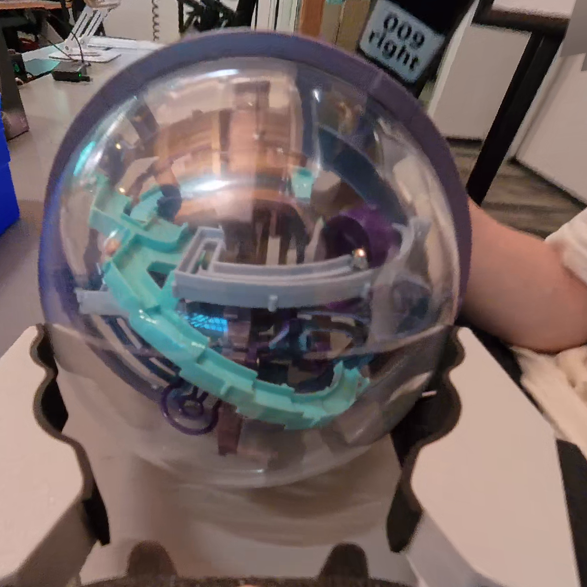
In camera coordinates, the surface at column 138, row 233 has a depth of 0.106 meters.
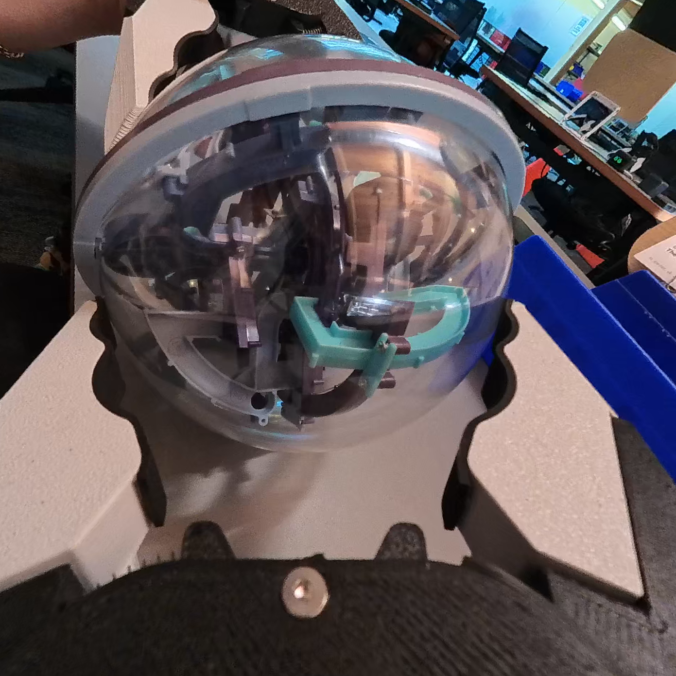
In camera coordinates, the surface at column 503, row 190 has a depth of 0.123 meters.
